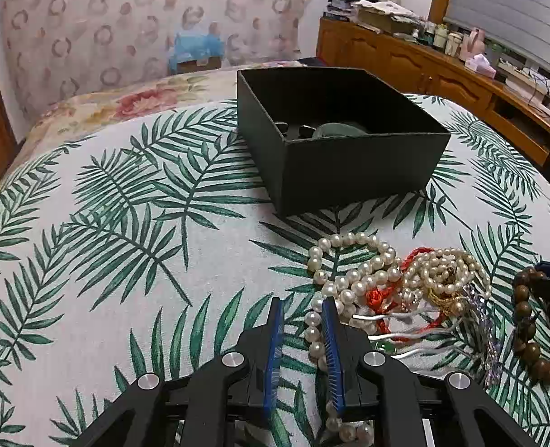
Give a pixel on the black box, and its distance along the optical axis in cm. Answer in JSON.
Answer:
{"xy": [340, 141], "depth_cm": 14.0}

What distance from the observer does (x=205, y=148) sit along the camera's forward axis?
22.5 cm

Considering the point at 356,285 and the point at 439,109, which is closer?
the point at 356,285

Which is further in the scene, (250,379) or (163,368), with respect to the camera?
(163,368)

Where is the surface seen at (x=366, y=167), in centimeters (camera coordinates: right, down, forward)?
(5.5, -3.5, 16.1)

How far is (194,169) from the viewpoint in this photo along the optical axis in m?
0.21

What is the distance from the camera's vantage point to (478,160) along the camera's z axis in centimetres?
25.1

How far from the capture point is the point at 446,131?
16.4 centimetres

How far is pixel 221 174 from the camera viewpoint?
0.20 meters

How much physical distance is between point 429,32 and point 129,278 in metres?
2.01

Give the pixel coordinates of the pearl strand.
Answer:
(320, 327)

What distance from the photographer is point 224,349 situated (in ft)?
0.39

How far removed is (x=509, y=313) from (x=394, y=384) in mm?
141

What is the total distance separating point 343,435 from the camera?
9.0 cm

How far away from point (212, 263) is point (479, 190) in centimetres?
24.4

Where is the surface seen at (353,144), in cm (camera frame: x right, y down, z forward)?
(4.2, -4.4, 14.4)

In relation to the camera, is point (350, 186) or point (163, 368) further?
point (350, 186)

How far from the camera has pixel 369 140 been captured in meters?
0.14

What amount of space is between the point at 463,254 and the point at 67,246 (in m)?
0.27
